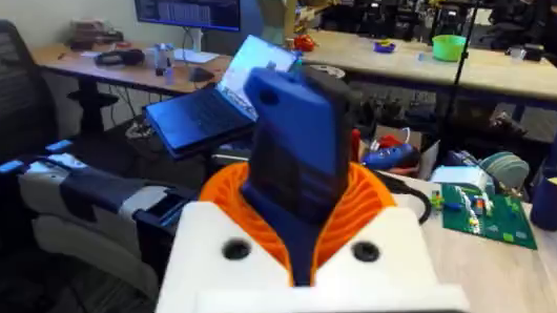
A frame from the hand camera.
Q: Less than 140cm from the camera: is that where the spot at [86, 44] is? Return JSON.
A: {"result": false}
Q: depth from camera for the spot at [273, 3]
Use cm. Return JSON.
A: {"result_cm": 228.1}
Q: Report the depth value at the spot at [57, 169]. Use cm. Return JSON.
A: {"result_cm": 45.6}
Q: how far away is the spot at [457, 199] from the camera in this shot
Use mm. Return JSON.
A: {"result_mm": 770}
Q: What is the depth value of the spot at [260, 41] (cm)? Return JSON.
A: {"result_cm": 118.3}
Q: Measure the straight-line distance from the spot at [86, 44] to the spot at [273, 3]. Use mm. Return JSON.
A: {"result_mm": 1106}
